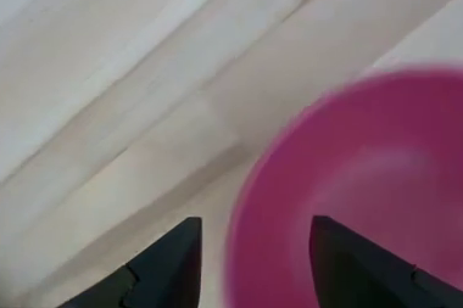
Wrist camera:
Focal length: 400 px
the pink bowl at (428, 155) fingertip range: 11.9 cm
